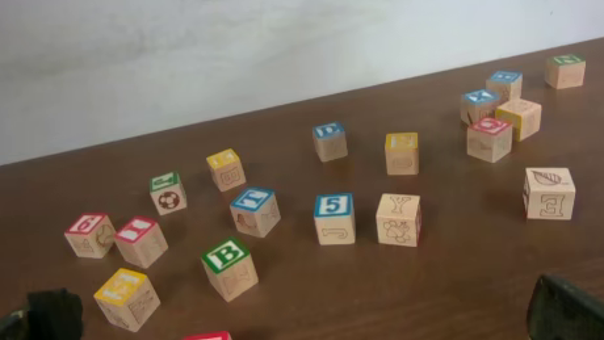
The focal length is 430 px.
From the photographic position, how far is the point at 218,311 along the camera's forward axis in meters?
0.32

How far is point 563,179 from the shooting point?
1.069 ft

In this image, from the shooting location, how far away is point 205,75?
1.921 ft

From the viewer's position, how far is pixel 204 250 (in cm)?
38.0

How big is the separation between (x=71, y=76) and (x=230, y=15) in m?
0.23

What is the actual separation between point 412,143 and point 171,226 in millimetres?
248

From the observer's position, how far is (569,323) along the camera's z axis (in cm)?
7.6

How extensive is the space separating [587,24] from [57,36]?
72.9 centimetres

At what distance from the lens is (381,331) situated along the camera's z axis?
281 mm

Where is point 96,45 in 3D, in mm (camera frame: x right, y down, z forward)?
(-271, -165, 549)

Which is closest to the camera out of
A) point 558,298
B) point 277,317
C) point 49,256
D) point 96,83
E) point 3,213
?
point 558,298

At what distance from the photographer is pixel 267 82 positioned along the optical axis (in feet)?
1.97

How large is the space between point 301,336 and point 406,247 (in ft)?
0.36

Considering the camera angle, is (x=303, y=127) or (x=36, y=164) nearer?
(x=303, y=127)

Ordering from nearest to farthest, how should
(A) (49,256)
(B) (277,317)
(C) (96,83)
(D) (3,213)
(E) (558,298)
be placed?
1. (E) (558,298)
2. (B) (277,317)
3. (A) (49,256)
4. (D) (3,213)
5. (C) (96,83)

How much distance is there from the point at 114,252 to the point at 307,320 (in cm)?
20.8

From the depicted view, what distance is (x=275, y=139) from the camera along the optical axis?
1.753 ft

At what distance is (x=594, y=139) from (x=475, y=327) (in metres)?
0.26

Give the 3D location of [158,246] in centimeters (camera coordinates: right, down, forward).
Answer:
(-12.9, 6.8, 37.9)

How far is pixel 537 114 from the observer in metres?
0.43

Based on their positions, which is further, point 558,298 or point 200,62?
point 200,62

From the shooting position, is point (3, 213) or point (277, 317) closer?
point (277, 317)

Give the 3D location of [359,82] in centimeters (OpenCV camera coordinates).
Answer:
(8.2, -12.7, 61.3)
